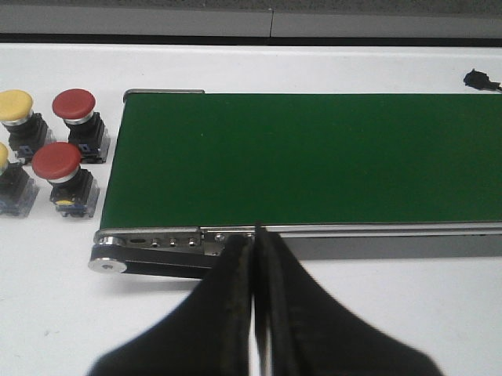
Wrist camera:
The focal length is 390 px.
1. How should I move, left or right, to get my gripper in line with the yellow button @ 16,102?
left
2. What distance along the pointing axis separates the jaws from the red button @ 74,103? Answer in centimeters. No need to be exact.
27 centimeters
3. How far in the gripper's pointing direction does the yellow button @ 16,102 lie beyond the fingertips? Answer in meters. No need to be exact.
0.27 meters
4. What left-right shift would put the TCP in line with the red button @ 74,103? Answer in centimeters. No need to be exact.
16 centimeters to the left
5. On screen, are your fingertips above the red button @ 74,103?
no
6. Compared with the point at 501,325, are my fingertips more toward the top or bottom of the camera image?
top
